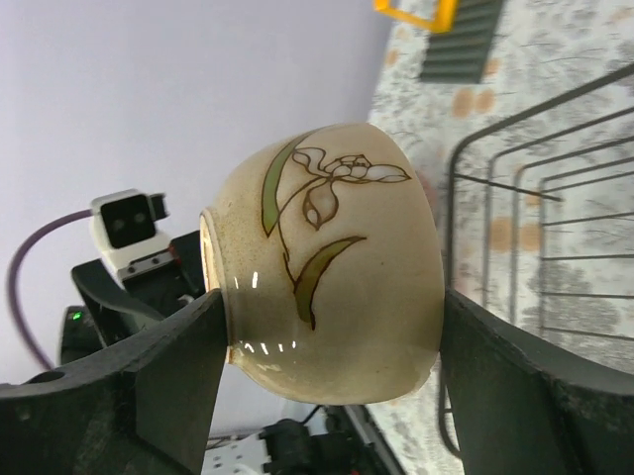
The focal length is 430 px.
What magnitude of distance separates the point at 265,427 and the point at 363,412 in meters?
0.153

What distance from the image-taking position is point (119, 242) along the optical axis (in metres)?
0.365

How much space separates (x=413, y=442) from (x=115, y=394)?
548 mm

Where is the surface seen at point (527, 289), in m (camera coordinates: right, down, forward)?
(0.205, 0.051, 0.405)

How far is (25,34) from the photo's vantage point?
0.607 metres

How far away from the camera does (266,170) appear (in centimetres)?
14.1

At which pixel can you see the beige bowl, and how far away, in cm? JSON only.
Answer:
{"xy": [333, 262], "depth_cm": 12.5}

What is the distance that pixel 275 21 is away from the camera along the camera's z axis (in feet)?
2.301

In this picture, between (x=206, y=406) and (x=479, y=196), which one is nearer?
(x=206, y=406)

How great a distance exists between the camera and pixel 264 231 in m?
0.132

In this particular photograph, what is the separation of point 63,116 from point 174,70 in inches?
7.01

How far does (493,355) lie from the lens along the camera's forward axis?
0.091 meters

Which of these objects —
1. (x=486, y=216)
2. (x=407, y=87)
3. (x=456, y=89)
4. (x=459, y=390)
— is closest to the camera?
(x=459, y=390)

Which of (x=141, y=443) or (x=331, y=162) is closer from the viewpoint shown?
(x=141, y=443)

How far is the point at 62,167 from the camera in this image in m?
0.681

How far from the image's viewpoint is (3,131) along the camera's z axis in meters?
0.640

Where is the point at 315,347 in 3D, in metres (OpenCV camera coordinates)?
(0.000, 0.033, 0.129)

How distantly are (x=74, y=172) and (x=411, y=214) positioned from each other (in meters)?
0.699
